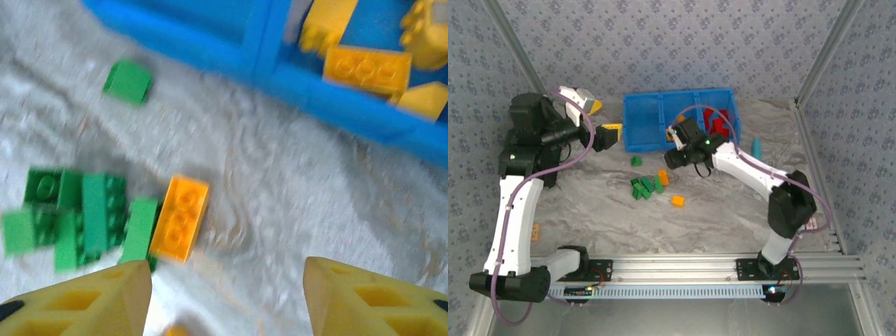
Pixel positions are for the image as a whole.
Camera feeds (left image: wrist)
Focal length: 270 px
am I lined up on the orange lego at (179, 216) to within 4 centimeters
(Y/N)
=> N
